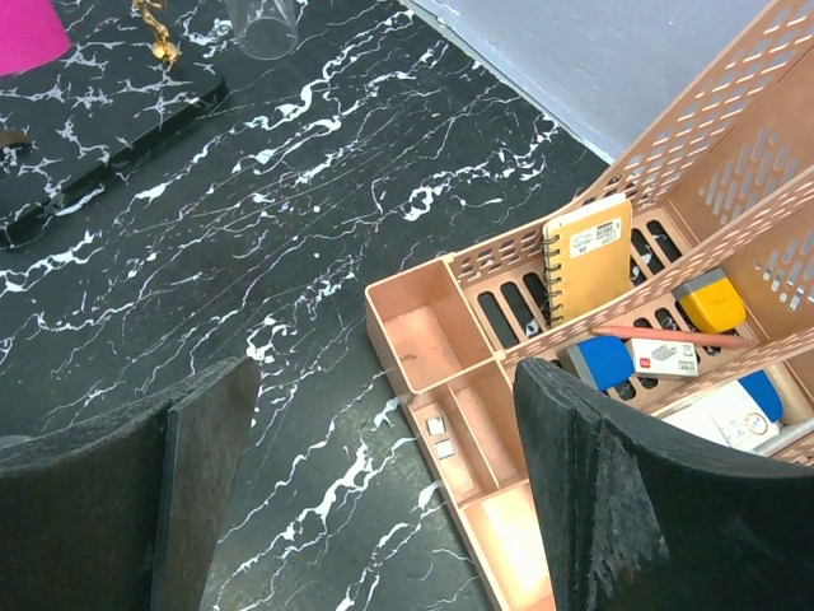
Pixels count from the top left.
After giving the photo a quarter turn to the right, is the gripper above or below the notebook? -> above
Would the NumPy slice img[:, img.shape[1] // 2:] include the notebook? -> yes
